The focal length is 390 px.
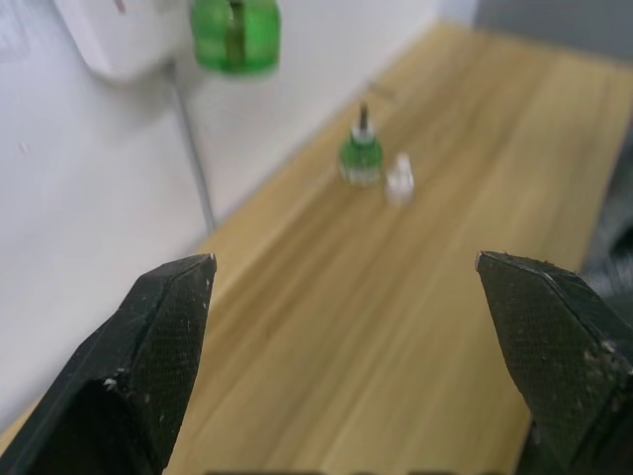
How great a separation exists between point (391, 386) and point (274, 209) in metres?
0.209

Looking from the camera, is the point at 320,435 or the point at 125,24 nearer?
the point at 125,24

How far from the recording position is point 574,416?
2.60 inches

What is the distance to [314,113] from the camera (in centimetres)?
46.0

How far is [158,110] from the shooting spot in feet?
0.902

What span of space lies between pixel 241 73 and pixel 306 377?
0.217 m

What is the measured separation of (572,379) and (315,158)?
408mm

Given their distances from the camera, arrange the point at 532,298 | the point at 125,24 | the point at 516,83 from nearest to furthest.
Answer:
the point at 532,298 < the point at 125,24 < the point at 516,83

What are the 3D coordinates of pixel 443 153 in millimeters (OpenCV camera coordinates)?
(141, -91, 431)

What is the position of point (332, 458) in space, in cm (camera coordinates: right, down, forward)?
(1.2, 15.1, 26.5)

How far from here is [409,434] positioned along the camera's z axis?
0.270 m

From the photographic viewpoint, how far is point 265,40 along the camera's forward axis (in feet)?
0.650

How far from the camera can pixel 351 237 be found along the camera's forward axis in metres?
0.377

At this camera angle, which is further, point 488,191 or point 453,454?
point 488,191

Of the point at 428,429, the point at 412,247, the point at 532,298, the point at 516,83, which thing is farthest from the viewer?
the point at 516,83

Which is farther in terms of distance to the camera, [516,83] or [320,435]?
[516,83]

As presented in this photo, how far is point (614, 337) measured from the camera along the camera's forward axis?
0.200ft

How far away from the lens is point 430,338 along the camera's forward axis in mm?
308

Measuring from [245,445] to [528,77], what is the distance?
0.536 m

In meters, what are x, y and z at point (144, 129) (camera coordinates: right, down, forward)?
(-0.119, -0.075, 0.274)

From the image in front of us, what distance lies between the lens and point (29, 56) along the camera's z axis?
0.665ft

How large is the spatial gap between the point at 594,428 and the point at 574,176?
0.406 metres

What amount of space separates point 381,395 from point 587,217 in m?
0.258
